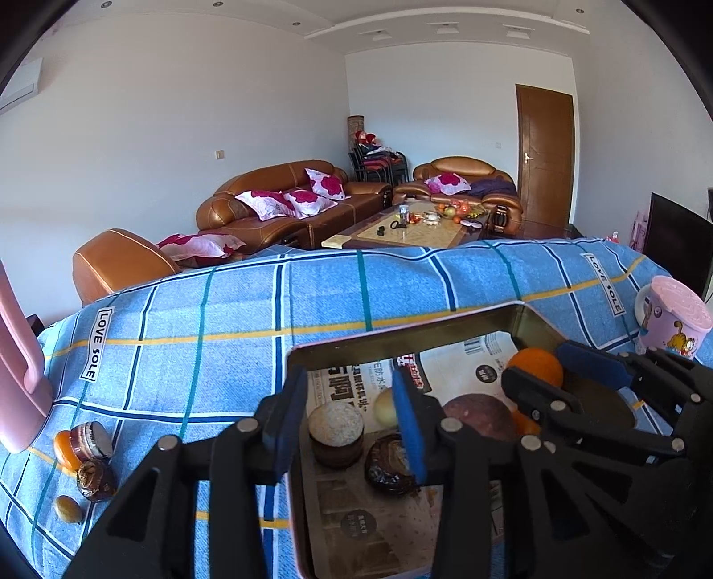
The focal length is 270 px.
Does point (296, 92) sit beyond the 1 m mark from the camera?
Yes.

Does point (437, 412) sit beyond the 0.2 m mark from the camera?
No.

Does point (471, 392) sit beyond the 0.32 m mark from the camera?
No.

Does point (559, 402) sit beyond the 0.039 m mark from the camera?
Yes.

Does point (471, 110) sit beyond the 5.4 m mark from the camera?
No.

